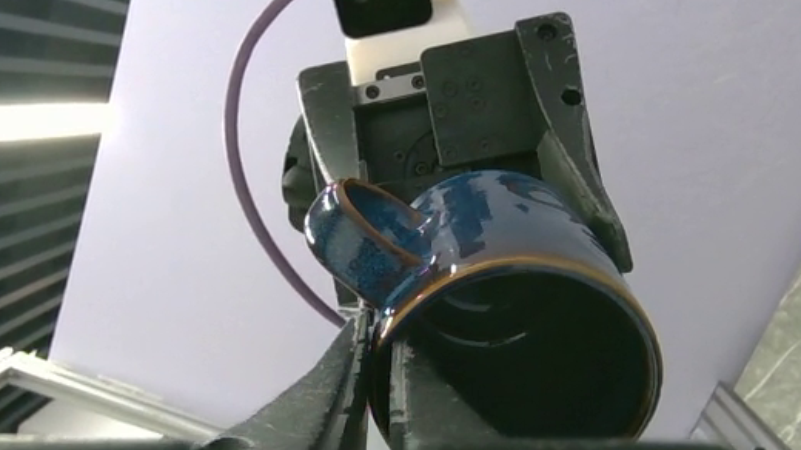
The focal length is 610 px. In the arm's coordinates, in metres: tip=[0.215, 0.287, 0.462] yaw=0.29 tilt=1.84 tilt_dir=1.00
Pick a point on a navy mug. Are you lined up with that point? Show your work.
Navy mug: at (516, 307)
Going straight down, the gripper lands at: (572, 402)
Offset right in the image: about 0.018 m, after correcting for the viewing angle (in raw pixels, the point is left of the landing spot)
Offset up in the image: about 0.018 m
Image right, in the arm's axes = (cos(yaw), sin(yaw)) = (cos(0.29), sin(0.29)) = (0.958, 0.286)
Image up, in the arm's axes = (-sin(yaw), cos(yaw)) = (-0.286, 0.958)
Move = offset right * image right + offset up * image up = 0.018 * (0.958, 0.286) + 0.018 * (-0.286, 0.958) = (0.012, 0.022) m
Goal = tip + move = (0.215, 0.287) + (0.012, 0.022) = (0.227, 0.309) m
Distance to move = sqrt(0.012^2 + 0.022^2) = 0.025 m
Lined up (within 0.02 m)? 0.025 >= 0.02, so no
